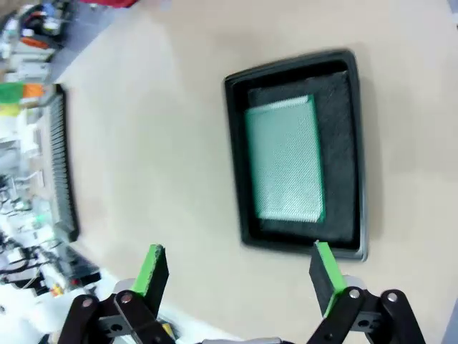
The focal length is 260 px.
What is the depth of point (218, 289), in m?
0.365
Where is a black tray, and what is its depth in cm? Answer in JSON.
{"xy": [287, 75], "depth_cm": 23.5}
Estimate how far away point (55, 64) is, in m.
3.274
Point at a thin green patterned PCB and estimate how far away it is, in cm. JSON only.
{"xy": [282, 129], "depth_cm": 25.5}
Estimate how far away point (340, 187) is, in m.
0.225
